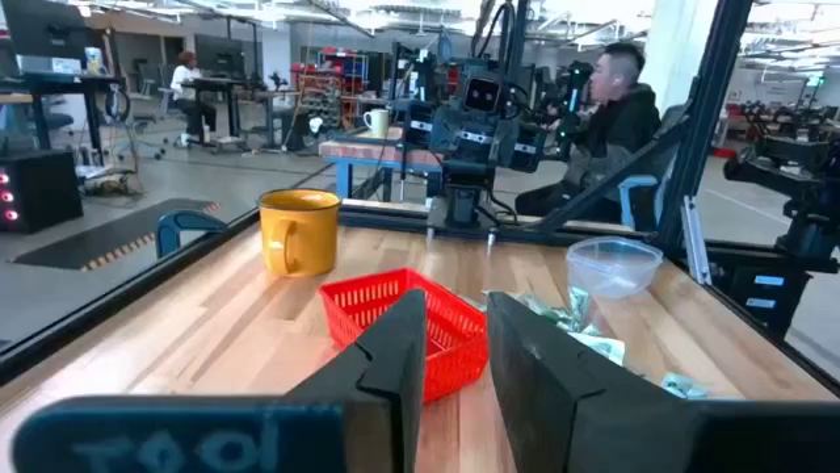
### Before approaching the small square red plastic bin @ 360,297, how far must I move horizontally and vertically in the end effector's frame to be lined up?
It's 3.0in to the left and 6.0in down.

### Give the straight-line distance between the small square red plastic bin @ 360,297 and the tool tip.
13.6in, roughly.

